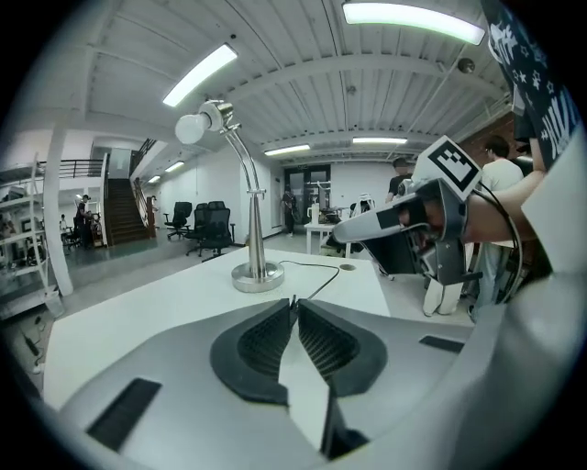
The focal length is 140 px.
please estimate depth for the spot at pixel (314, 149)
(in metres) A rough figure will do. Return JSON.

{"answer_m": 3.65}

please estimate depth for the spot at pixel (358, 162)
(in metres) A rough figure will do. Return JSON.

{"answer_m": 4.09}

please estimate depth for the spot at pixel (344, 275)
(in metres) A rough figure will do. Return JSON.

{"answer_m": 0.40}

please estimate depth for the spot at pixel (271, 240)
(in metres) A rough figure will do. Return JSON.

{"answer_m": 4.15}

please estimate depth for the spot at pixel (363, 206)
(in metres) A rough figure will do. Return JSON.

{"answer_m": 1.76}

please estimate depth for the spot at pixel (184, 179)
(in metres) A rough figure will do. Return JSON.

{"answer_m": 3.75}

